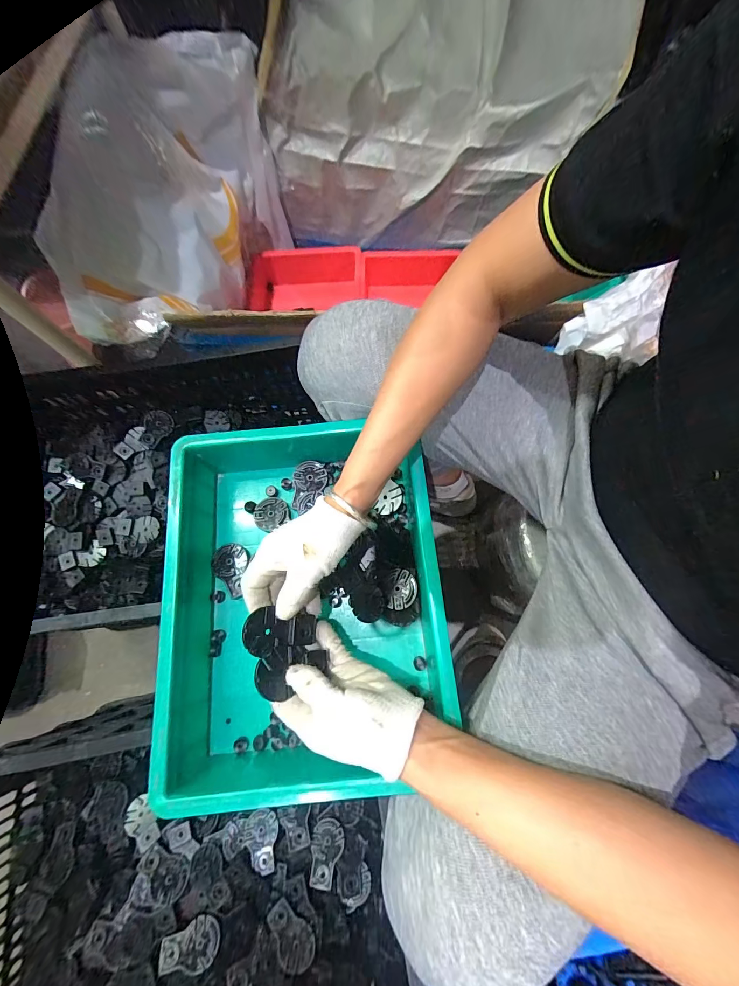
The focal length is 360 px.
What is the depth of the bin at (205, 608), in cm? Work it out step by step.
Edge pixels: (305, 424), (302, 804)
Real span ≈ 40.0 cm
Apparent span = sqrt((305 - 302)^2 + (804 - 424)^2) = 380 px
Depth = focal length * real span / apparent span = 360 * 40.0 / 380 = 37.9 cm
